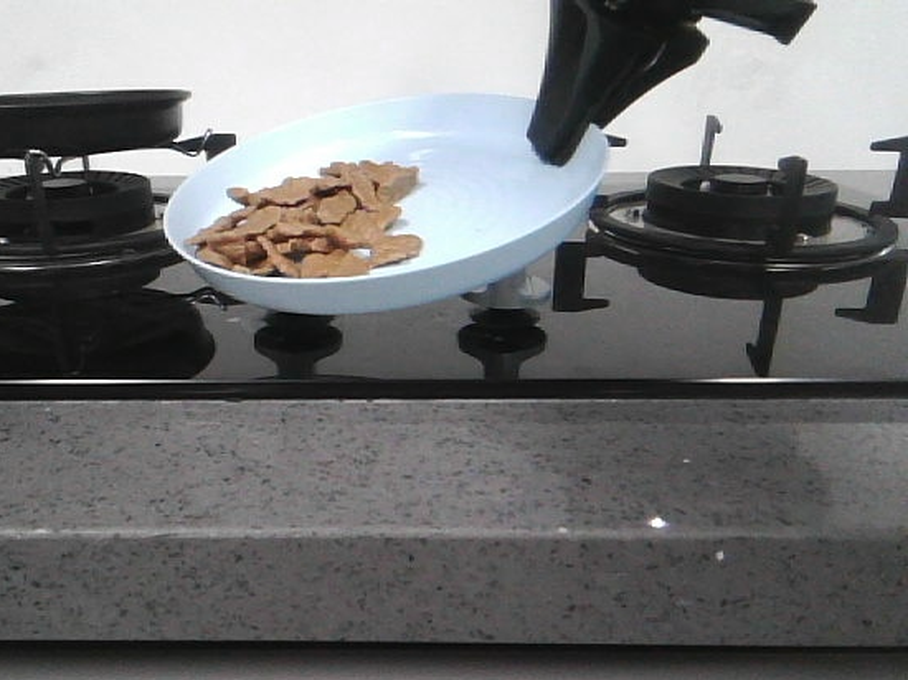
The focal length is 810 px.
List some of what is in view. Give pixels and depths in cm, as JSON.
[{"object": "brown meat slices", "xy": [340, 221], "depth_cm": 33.0}, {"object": "silver right stove knob", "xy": [509, 292], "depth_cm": 34.6}, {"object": "black glass cooktop", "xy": [647, 301], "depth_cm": 82.8}]
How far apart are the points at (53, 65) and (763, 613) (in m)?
0.76
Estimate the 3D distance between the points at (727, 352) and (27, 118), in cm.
70.1
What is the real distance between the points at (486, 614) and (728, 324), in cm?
69.4
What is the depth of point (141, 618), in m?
0.25
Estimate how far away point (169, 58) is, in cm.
75.4
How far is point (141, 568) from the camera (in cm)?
23.9
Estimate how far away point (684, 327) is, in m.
0.84
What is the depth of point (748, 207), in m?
0.47
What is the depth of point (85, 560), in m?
0.24
